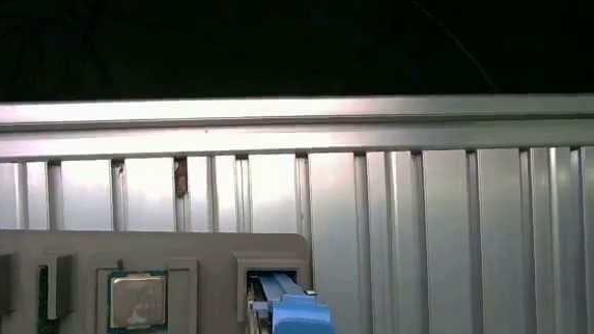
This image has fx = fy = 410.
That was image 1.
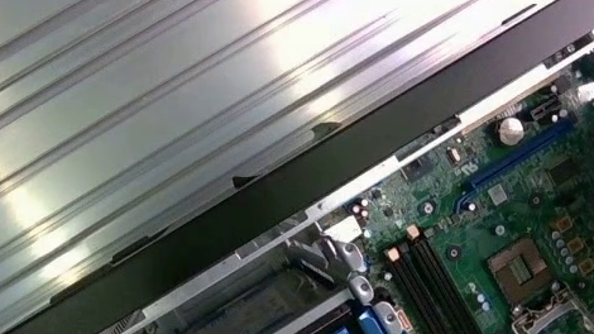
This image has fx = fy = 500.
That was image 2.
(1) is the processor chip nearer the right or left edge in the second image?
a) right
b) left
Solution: a
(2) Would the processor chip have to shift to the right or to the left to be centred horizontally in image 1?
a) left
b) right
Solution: b
